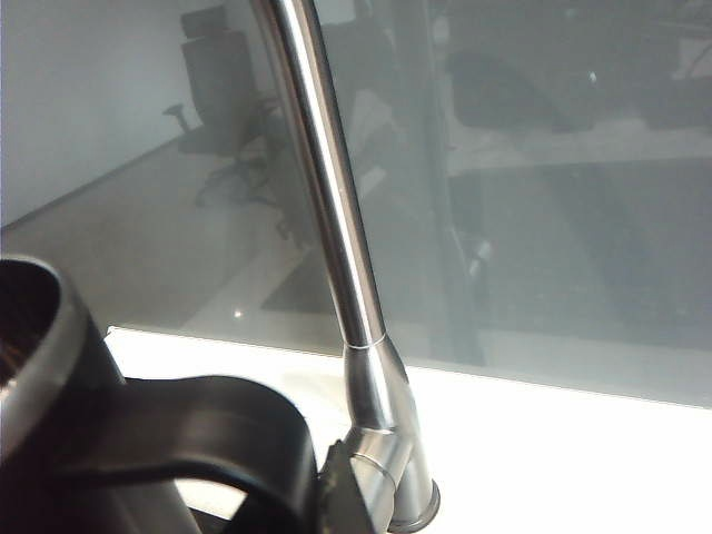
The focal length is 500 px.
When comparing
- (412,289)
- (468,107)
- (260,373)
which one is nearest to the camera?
(468,107)

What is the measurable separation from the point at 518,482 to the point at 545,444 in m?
0.033

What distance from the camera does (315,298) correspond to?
37.8cm

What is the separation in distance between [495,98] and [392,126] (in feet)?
0.190

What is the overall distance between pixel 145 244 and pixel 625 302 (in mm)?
354

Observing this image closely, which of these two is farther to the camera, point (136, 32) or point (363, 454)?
point (136, 32)

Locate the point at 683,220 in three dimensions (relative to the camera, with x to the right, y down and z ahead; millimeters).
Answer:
(162, -22, 256)

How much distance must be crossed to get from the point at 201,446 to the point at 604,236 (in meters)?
0.260

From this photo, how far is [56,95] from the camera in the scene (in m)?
0.365

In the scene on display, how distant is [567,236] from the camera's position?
28.2cm

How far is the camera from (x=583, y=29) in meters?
0.229

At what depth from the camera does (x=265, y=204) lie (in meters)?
0.349

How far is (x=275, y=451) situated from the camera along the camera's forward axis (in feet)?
0.234

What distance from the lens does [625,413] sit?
324mm

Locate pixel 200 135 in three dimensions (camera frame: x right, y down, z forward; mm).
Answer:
(-107, -87, 337)

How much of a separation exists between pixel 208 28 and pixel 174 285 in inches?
8.61

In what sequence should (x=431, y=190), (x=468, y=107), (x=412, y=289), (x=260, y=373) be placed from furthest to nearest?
(x=260, y=373) → (x=412, y=289) → (x=431, y=190) → (x=468, y=107)

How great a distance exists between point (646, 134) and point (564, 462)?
219mm

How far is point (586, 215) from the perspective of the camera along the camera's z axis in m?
0.273

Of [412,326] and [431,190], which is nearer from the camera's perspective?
[431,190]

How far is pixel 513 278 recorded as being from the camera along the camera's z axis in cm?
30.8

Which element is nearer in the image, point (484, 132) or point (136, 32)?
point (484, 132)

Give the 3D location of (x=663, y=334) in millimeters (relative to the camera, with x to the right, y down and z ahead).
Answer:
(173, 40, 292)
